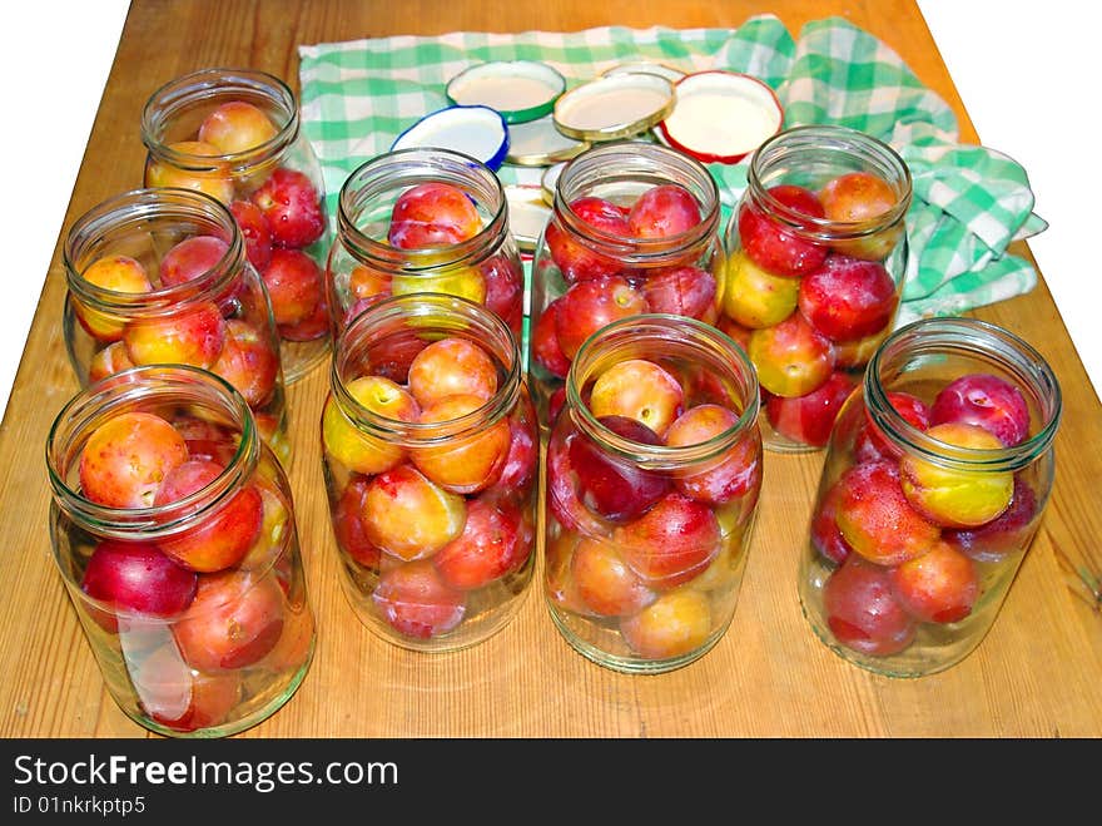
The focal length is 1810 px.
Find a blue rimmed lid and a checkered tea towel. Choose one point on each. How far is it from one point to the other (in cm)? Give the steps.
Blue rimmed lid: at (461, 133), depth ~ 125.1 cm
Checkered tea towel: at (765, 50), depth ~ 133.9 cm
Difference across the image ~ 23.3 cm
Depth difference = 133.9 - 125.1 = 8.8 cm
Straight-line distance = sqrt(difference across the image**2 + depth difference**2) = sqrt(23.3**2 + 8.8**2) = 24.9 cm
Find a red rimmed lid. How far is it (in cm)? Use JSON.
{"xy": [721, 115], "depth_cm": 128.5}
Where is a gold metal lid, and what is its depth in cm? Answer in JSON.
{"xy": [614, 107], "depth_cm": 127.4}
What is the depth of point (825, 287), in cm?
105.7
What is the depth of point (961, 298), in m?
1.193
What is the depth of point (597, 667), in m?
1.028
